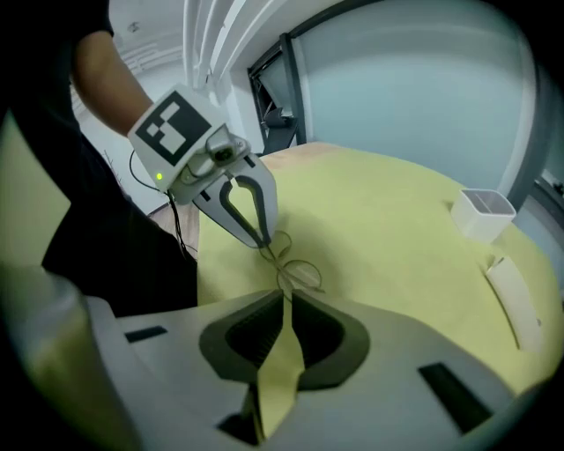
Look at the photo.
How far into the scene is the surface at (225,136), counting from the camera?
About 4.0in from the camera.
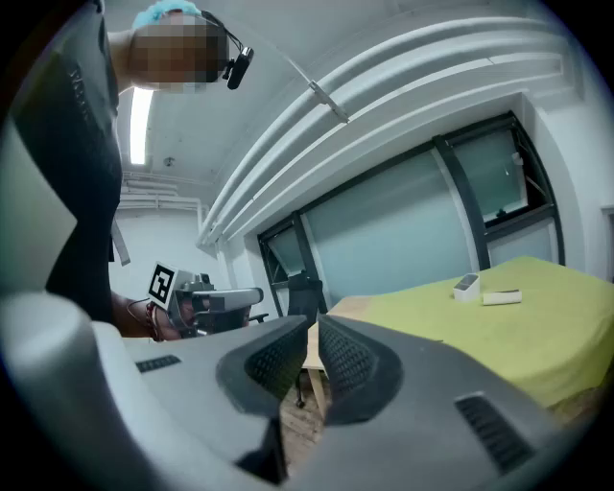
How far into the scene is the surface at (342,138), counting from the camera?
About 39.8in from the camera.
